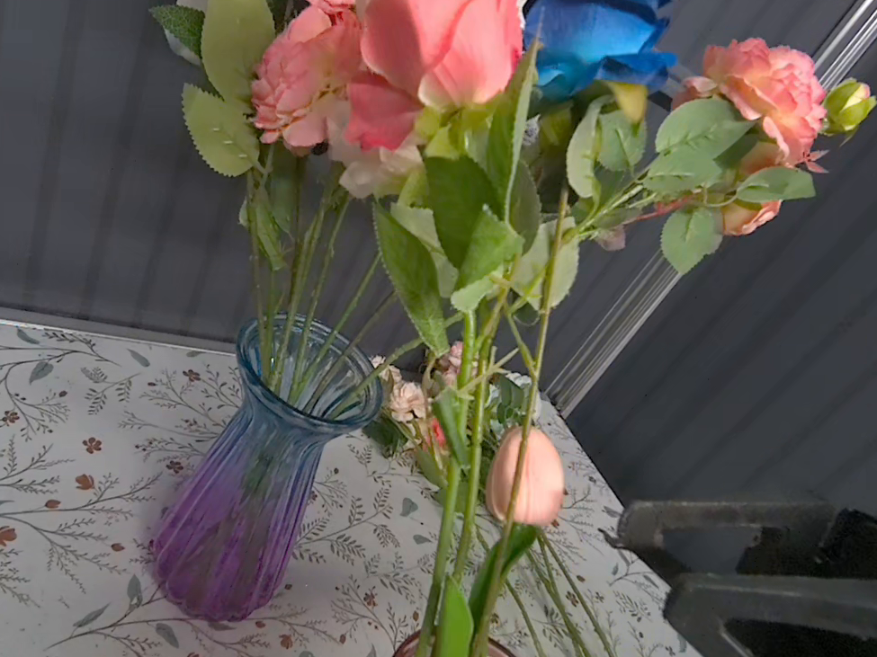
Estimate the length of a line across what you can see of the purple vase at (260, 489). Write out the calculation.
Real size: about 22.1 cm
Opposite edges: (208, 618), (327, 328)
Size in the image = sqrt((327 - 208)^2 + (618 - 328)^2) = 313 px
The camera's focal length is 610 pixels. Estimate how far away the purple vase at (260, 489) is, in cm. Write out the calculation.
Distance from the camera = focal length * real size / size in the image = 610 * 22.1 / 313 = 43.1 cm
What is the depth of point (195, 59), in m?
0.314
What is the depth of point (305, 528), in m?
0.582
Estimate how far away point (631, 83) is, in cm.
23.3
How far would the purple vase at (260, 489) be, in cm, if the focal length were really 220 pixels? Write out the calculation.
Distance from the camera = focal length * real size / size in the image = 220 * 22.1 / 313 = 15.5 cm
